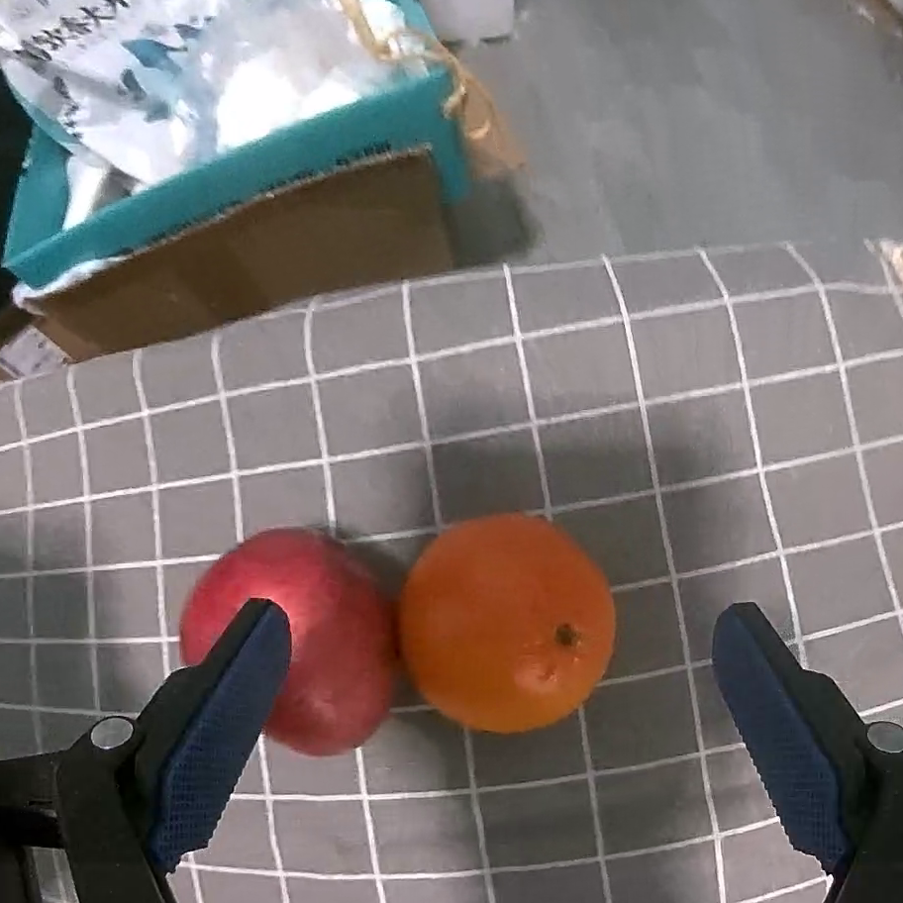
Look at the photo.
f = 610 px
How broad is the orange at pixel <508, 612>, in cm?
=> 6.2 centimetres
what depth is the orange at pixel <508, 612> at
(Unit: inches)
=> 6.3 inches
